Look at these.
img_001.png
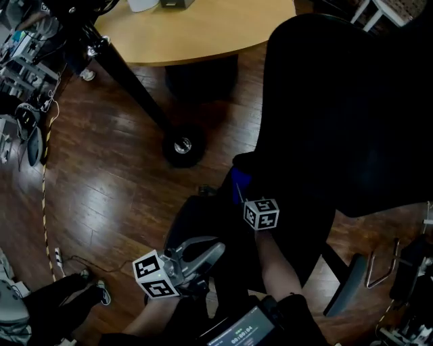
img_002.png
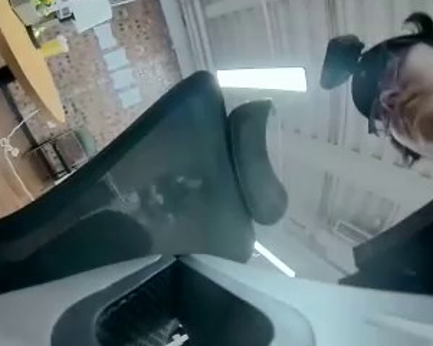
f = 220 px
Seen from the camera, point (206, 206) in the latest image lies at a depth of 0.43 metres.
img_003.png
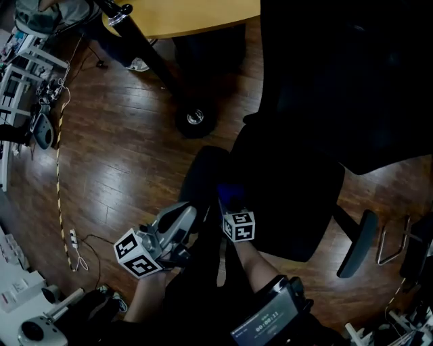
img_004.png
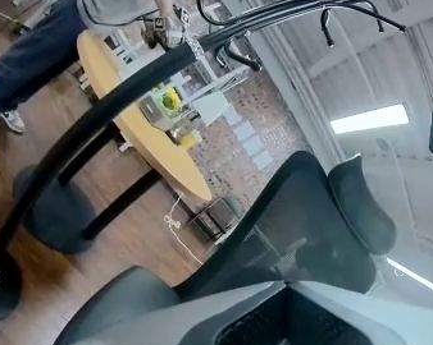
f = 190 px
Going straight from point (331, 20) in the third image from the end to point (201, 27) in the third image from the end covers 1.46 metres.
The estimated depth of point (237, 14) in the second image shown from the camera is 2.04 metres.
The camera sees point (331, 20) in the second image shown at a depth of 1.53 metres.
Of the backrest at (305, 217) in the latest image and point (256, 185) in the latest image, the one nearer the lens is the backrest at (305, 217) in the latest image.
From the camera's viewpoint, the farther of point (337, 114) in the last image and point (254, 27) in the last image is point (337, 114) in the last image.
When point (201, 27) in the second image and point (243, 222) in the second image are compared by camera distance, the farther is point (201, 27) in the second image.
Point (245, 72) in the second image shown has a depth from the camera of 1.94 metres.
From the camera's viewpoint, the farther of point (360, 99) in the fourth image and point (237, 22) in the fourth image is point (360, 99) in the fourth image.
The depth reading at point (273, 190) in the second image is 0.57 metres.
